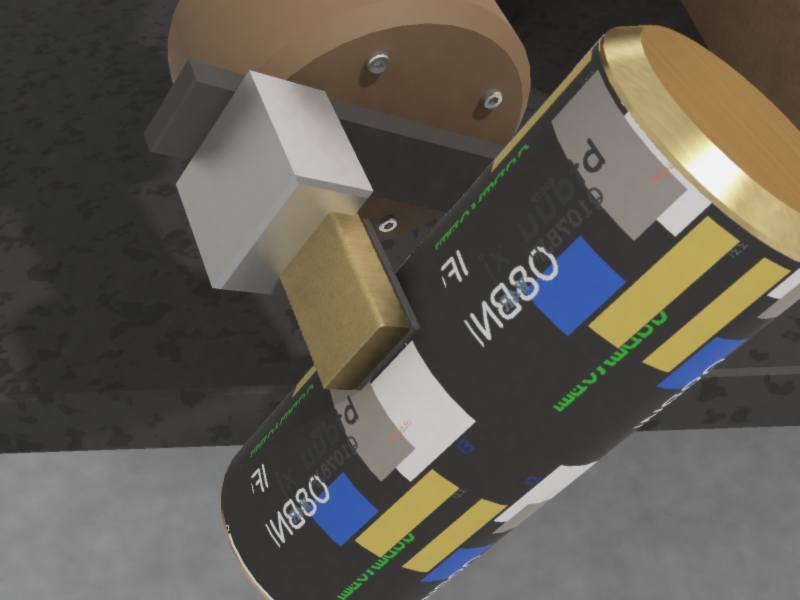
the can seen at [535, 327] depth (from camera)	16 cm
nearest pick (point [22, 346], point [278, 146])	point [278, 146]
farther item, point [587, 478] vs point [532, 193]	point [587, 478]
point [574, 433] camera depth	17 cm
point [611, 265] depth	15 cm
